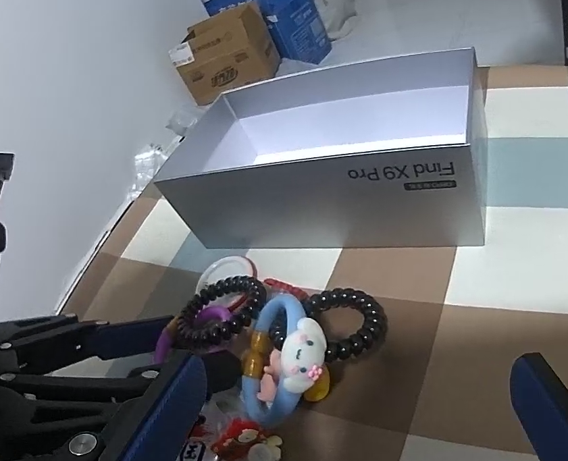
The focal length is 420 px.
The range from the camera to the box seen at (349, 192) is 194 mm.
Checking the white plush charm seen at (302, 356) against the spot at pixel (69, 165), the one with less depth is the white plush charm seen at (302, 356).
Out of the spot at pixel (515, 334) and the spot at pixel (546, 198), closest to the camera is the spot at pixel (515, 334).
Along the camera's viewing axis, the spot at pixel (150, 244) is 320 mm out.
